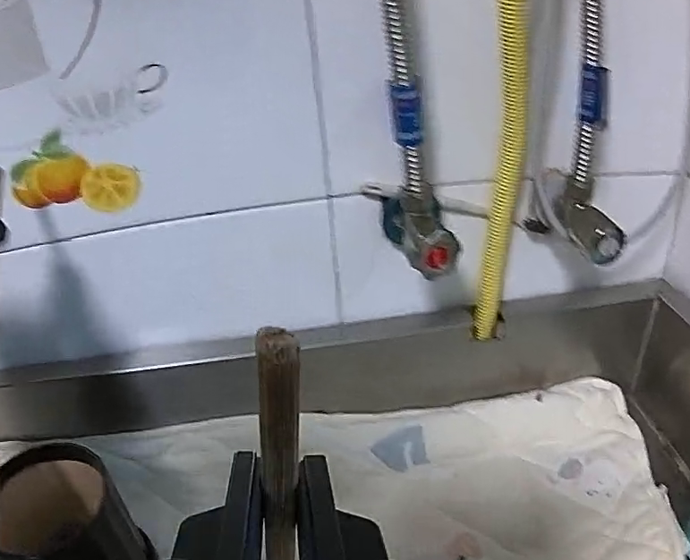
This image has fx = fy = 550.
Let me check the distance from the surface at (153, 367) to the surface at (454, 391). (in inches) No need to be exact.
My estimate is 10 in.

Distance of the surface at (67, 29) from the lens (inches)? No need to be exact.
The surface at (67, 29) sits about 12 in away.

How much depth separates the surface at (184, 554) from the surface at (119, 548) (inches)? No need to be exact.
by 9 in

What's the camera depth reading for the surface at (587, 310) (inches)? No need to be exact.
It's about 18 in away.

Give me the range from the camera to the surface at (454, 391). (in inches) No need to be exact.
The surface at (454, 391) sits about 18 in away.

